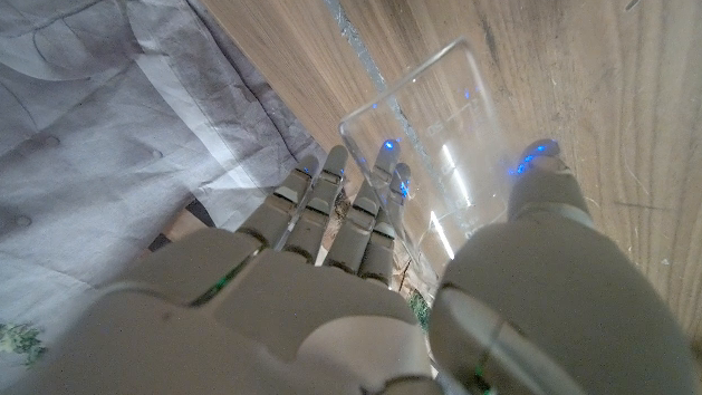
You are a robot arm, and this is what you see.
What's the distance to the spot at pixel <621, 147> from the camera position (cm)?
roughly 16.9cm
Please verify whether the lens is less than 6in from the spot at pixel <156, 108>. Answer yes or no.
no
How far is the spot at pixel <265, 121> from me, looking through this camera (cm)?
roughly 44.3cm
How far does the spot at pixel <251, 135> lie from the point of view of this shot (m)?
roughly 0.433m
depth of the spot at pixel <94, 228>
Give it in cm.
roughly 32.7cm
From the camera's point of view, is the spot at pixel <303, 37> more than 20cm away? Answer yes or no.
yes
